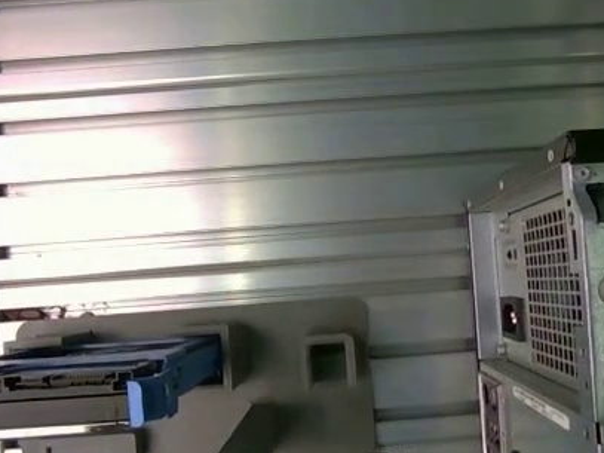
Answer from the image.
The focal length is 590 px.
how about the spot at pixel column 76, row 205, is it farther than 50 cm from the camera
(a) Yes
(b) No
(b) No
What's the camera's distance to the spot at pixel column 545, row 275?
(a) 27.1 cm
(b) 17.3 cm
(a) 27.1 cm
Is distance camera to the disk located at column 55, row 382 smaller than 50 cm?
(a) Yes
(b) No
(a) Yes
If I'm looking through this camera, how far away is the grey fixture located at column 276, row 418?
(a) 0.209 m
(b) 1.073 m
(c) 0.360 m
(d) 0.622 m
(c) 0.360 m
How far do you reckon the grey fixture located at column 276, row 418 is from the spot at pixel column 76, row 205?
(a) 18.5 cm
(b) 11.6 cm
(a) 18.5 cm
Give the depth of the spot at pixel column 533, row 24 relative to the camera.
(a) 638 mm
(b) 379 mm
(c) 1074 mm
(b) 379 mm
